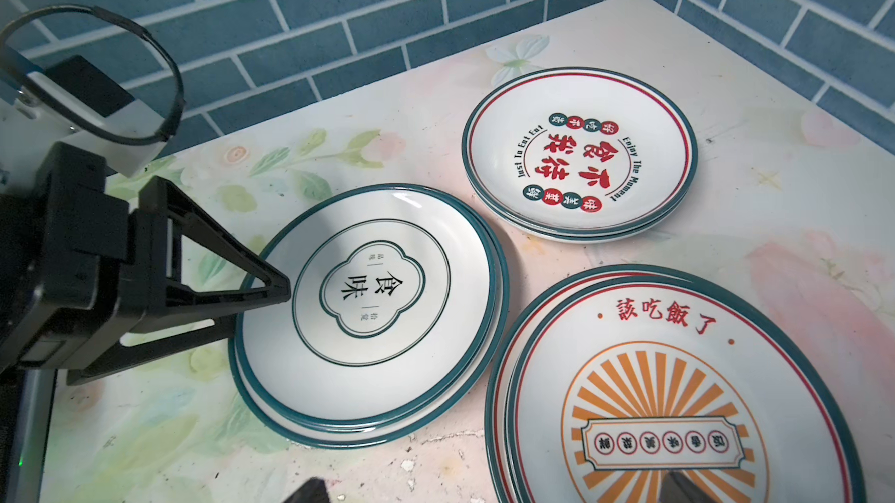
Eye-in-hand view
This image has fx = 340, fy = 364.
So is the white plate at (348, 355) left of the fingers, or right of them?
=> left
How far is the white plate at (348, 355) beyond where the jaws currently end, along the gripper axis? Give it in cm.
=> 13.7 cm
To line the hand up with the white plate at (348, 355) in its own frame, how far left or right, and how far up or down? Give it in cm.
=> 9.7 cm to the left and 5.4 cm down
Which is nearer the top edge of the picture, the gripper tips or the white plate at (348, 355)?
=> the white plate at (348, 355)
